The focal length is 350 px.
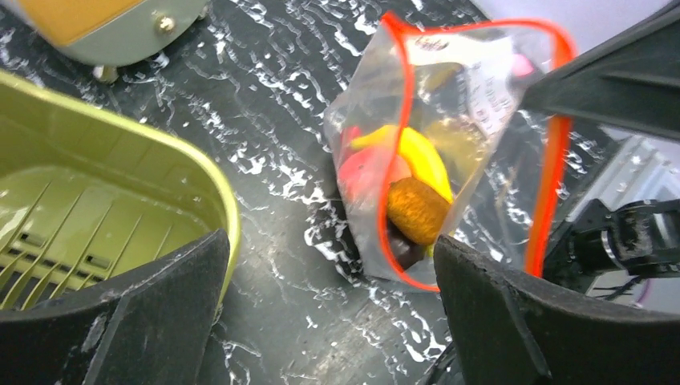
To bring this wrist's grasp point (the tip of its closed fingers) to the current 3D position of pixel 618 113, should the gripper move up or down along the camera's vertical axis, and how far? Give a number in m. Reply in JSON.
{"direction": "up", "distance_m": 0.060}

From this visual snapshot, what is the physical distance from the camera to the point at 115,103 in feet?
1.360

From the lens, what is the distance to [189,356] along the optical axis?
0.112 m

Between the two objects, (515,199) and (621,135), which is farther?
(621,135)

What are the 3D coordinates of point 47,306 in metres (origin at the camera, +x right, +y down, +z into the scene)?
(-0.059, 0.023, 0.070)

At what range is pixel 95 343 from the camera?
0.069 metres

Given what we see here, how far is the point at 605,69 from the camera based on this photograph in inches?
6.56

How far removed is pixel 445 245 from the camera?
132 mm

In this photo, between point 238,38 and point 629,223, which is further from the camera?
point 238,38

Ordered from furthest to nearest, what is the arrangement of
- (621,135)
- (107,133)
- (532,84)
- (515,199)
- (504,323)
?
(621,135)
(515,199)
(107,133)
(532,84)
(504,323)

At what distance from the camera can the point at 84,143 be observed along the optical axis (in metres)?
0.284

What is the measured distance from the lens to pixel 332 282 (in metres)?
0.404

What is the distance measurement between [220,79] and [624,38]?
42.2cm

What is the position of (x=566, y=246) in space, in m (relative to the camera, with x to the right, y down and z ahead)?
(0.331, 0.072, 0.488)

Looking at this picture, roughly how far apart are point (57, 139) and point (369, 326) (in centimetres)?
35.8

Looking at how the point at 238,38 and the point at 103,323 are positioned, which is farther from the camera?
the point at 238,38

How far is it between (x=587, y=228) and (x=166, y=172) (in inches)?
21.58

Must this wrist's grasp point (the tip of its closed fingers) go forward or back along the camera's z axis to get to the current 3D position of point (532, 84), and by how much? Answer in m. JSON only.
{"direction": "forward", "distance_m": 0.036}

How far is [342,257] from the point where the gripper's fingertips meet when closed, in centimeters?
27.4

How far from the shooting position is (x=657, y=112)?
16.3 cm

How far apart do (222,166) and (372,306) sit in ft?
0.804

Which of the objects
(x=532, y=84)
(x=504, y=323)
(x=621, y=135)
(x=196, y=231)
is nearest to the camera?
(x=504, y=323)

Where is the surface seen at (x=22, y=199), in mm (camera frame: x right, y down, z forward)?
(-305, 3, 335)

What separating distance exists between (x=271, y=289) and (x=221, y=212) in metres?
0.162

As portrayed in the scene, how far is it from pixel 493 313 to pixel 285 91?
1.433 feet

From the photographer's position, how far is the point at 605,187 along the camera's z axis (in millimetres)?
561

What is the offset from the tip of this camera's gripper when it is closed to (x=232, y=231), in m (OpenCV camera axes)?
(-0.065, 0.005, 0.082)
